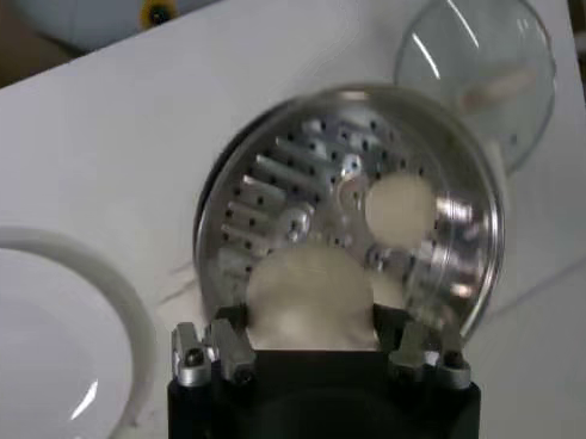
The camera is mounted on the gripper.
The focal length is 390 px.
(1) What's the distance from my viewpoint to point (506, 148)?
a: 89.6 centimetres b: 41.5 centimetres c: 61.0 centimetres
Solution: c
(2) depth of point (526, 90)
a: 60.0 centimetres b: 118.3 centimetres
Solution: a
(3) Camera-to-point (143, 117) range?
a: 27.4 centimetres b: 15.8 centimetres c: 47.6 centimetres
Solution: c
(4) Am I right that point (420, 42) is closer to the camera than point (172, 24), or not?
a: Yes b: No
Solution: b
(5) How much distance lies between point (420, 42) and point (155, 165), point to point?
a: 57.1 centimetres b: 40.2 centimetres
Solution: b
